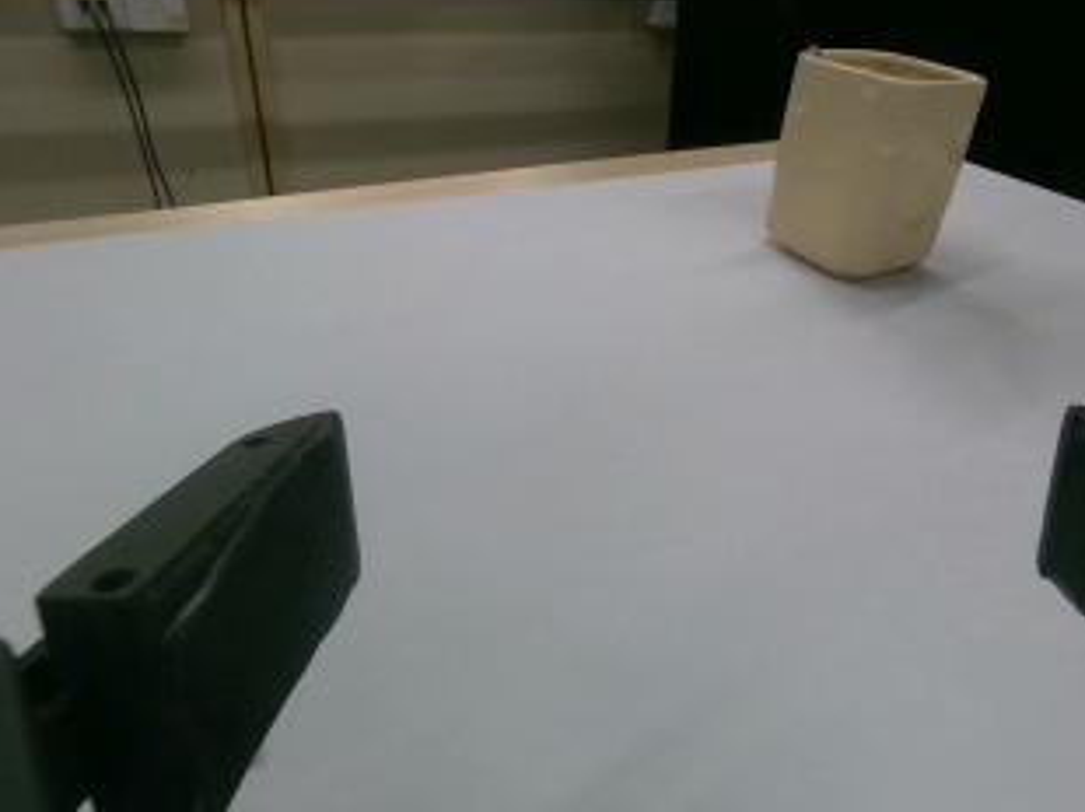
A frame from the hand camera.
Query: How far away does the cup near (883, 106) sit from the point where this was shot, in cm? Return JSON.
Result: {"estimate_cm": 37.1}
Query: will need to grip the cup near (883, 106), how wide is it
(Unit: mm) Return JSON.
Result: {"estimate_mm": 97}
